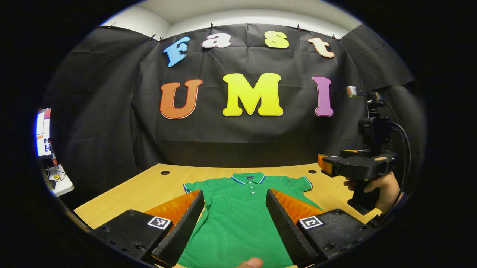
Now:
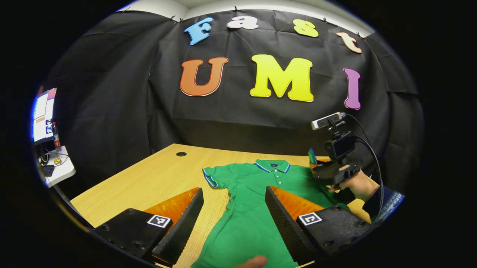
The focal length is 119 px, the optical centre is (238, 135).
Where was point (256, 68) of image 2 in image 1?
[228, 88]
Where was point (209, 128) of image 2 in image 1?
[189, 147]
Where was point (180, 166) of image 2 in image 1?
[164, 182]
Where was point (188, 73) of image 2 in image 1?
[167, 96]
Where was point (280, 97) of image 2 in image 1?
[251, 114]
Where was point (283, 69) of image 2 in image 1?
[252, 86]
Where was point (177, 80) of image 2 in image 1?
[157, 103]
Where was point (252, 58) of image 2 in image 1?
[224, 78]
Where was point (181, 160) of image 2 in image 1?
[165, 178]
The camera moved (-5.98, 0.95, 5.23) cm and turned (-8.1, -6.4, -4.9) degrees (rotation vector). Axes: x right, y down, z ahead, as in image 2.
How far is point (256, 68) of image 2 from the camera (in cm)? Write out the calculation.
Match in image 1: (228, 88)
Lens distortion: too large to triangulate
Depth ~ 51.4 cm
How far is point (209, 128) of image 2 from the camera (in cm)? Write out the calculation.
Match in image 1: (189, 147)
Lens distortion: small
With the camera's turn undone = (189, 147) rotated by (8.1, 6.4, 4.9) degrees = (204, 126)
Parallax in x = 204 - 209 = -5 px, too small to triangulate
Depth ~ 61.8 cm
